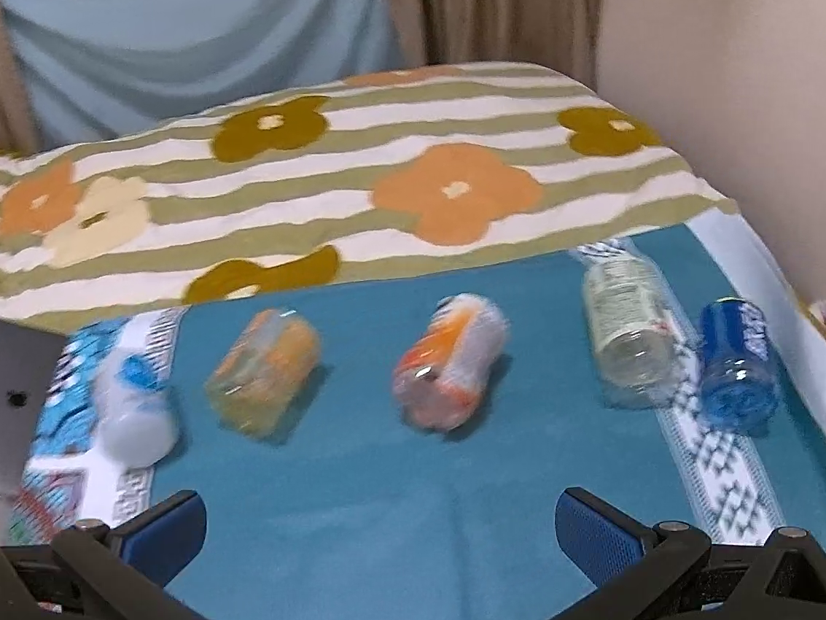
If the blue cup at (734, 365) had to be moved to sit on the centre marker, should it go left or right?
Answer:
left
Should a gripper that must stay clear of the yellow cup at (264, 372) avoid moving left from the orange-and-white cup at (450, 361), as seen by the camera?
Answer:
yes
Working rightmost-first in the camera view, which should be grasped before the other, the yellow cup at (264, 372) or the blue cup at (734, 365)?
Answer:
the blue cup
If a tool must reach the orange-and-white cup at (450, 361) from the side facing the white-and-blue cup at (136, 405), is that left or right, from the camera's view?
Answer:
left
